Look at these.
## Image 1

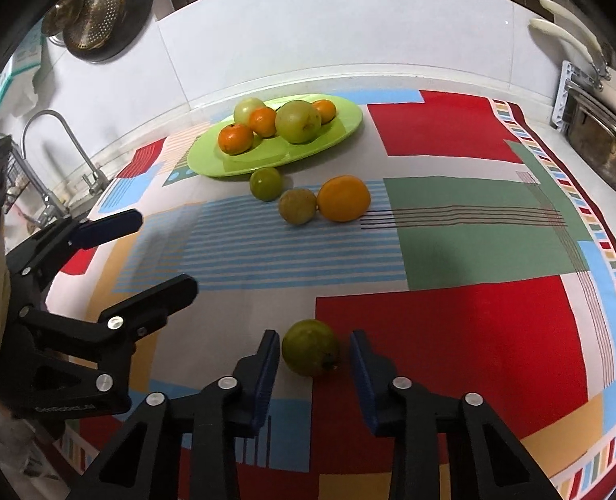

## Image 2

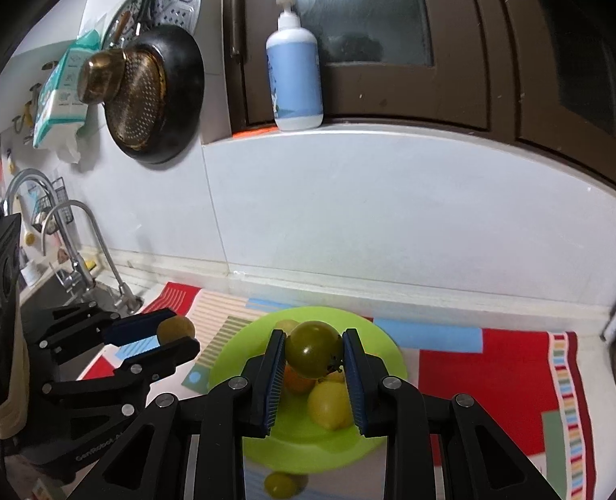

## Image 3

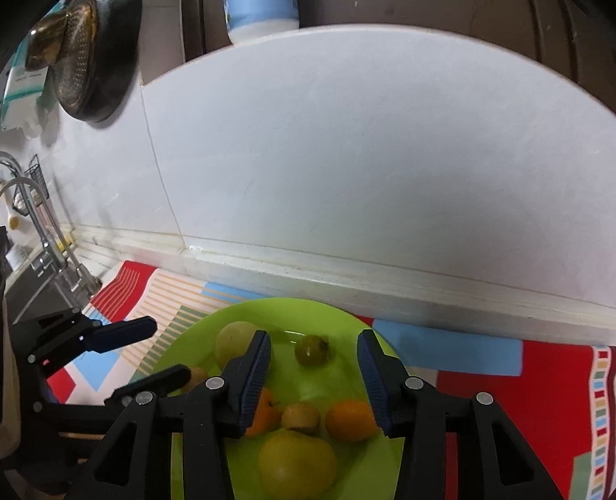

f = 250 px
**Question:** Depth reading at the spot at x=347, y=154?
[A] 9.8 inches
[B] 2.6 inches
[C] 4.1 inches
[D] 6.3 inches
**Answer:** D

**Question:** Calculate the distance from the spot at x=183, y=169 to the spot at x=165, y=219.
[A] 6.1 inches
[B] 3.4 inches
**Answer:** B

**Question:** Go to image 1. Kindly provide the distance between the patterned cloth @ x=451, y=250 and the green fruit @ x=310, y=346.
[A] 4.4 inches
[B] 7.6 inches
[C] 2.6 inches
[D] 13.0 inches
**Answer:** A

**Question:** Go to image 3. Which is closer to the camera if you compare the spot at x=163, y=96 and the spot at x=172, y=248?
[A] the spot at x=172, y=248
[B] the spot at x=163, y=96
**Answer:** B

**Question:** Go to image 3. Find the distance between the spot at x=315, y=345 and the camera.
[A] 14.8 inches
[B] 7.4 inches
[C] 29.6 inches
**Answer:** B

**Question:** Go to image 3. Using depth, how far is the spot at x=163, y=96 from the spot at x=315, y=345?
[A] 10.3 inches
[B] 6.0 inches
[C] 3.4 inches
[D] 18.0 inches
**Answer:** A

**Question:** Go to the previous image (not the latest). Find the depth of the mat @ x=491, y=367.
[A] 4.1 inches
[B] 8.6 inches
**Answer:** B

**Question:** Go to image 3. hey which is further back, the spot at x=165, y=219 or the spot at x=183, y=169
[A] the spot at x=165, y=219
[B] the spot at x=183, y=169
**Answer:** A

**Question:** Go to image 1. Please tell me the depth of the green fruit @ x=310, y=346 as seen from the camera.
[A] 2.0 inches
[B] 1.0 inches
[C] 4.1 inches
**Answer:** C

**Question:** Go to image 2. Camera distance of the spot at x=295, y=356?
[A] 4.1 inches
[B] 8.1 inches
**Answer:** A

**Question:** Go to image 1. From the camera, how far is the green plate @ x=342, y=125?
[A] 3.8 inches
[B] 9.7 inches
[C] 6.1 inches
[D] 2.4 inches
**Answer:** B

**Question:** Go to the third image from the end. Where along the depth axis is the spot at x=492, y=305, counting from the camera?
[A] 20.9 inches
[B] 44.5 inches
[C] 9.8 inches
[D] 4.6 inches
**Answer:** D

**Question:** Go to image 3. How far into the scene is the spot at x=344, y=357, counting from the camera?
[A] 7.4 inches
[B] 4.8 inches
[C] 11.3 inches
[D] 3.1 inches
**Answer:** A

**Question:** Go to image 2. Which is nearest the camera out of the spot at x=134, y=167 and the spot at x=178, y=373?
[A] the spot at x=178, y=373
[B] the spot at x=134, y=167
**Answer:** A

